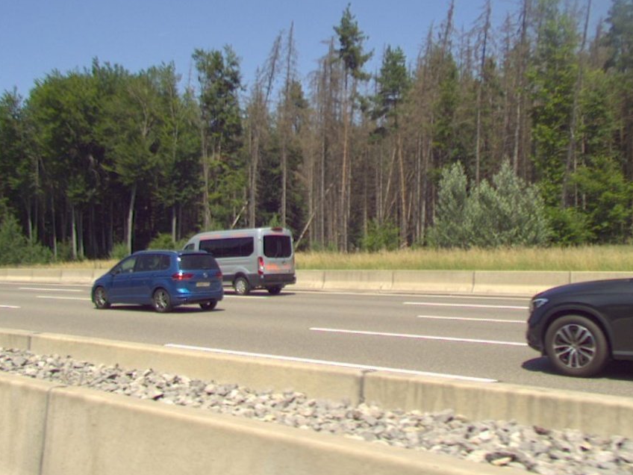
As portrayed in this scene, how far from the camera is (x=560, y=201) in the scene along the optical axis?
172 ft

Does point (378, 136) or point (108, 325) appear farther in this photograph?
point (378, 136)

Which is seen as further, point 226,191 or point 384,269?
point 226,191

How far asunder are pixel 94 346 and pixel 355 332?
478cm

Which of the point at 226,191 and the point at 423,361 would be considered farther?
the point at 226,191

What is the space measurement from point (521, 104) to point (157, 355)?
2143 inches

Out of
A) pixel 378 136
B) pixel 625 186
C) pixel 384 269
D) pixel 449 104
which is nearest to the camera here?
pixel 384 269

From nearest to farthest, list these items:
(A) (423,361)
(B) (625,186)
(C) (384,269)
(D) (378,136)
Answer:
(A) (423,361) → (C) (384,269) → (B) (625,186) → (D) (378,136)

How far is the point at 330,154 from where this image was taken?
6991 centimetres

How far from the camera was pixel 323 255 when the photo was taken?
27507 millimetres

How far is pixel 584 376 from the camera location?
889cm

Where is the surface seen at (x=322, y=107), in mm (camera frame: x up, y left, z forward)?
(12298, -531, 73038)

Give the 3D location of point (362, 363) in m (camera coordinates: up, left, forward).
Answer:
(-1.65, -0.62, 10.02)

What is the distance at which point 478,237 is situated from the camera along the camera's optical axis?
44.4 metres

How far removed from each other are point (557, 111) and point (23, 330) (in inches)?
1825

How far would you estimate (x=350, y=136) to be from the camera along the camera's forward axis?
75.2m

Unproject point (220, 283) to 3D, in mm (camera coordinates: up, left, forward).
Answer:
(-1077, 2324, 17949)

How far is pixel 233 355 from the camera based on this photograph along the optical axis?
36.4ft

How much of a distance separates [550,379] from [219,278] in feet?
34.5

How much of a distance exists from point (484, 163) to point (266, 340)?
53.1m

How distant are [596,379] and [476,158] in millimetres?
52493

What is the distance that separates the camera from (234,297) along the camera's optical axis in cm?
1762

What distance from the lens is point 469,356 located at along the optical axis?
10492 mm
